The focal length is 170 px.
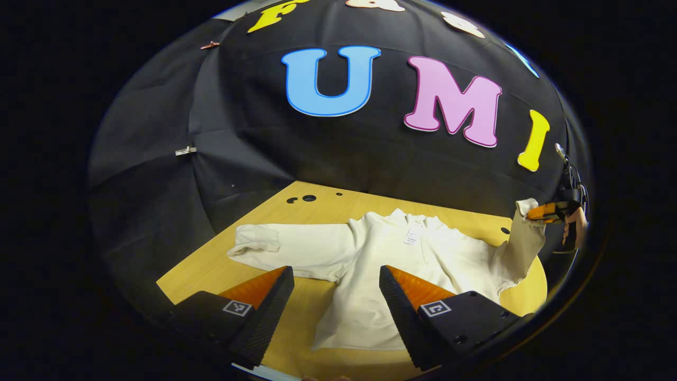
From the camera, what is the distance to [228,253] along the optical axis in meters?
0.33

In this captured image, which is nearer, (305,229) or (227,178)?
(305,229)

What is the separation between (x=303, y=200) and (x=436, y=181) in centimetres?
50.5

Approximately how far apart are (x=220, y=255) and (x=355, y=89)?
25.64 inches

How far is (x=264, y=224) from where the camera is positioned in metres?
0.46

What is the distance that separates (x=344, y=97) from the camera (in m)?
0.45

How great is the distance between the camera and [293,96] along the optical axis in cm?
47.8

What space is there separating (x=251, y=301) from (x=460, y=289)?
15.45 inches

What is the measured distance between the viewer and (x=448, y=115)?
38.4 cm

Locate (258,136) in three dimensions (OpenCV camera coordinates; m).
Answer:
(-0.334, -0.278, 0.622)

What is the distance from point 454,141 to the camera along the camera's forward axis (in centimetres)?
43.1

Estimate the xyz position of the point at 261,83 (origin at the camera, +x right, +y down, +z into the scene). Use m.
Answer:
(-0.292, -0.482, 0.465)

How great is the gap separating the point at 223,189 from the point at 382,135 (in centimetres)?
72.9

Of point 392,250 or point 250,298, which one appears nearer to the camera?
point 250,298

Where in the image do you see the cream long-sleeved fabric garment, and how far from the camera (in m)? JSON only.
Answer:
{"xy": [393, 261], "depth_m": 0.351}

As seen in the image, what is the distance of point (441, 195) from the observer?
58.2 cm

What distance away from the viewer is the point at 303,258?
0.36 m

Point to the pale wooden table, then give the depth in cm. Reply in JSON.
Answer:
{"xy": [211, 270], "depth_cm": 27.4}

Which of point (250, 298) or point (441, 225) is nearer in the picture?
point (250, 298)
